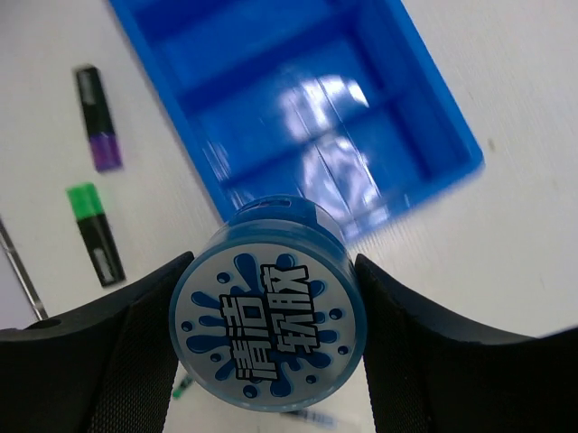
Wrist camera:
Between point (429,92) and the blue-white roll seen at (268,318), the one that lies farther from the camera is point (429,92).
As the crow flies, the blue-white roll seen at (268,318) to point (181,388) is 299 mm.
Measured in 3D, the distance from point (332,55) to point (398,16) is 91 mm.
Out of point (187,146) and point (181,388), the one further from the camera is point (181,388).
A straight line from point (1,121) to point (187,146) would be 241 mm long.
